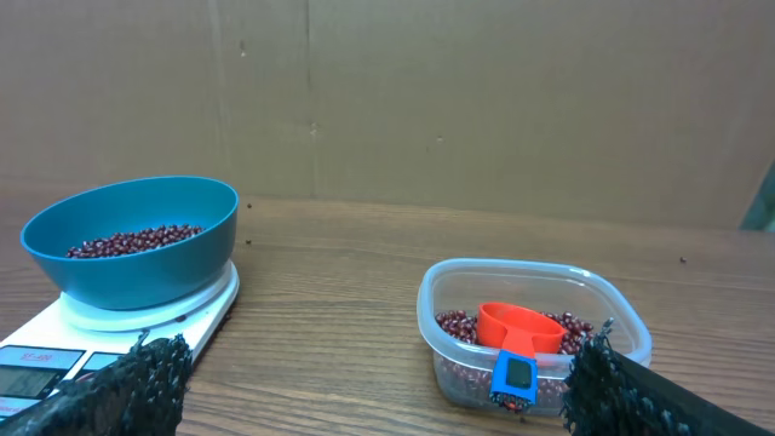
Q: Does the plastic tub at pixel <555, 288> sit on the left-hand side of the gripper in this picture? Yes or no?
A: no
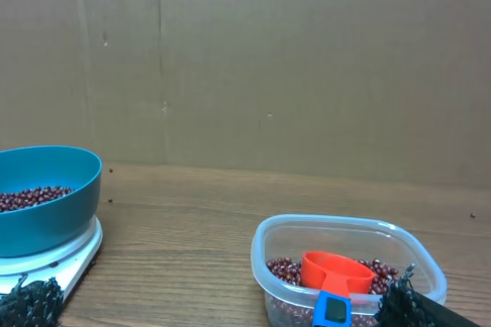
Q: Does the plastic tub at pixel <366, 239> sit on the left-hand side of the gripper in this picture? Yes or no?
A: no
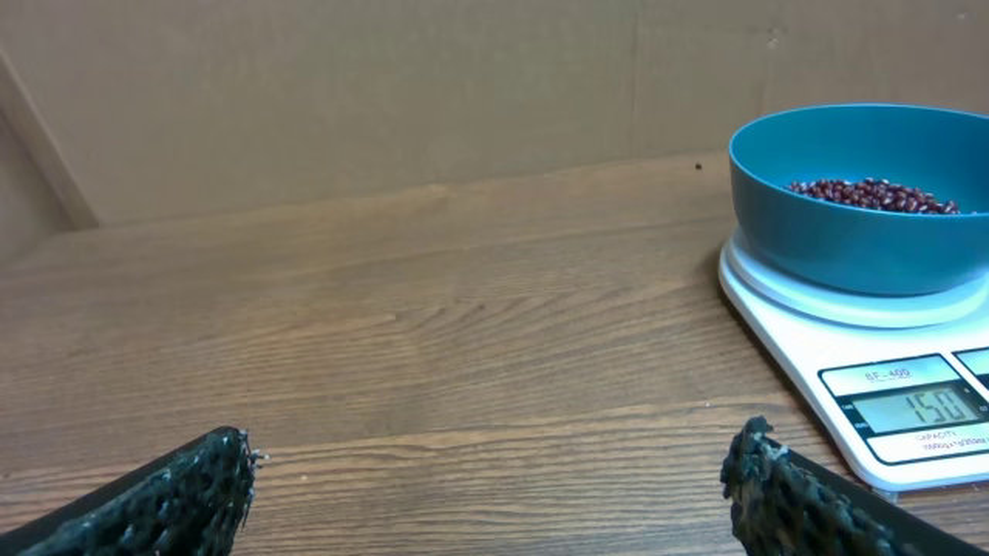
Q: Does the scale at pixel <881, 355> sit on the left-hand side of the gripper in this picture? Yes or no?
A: no
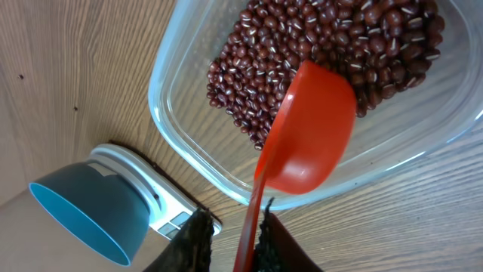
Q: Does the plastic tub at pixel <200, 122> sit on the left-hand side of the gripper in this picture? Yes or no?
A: yes
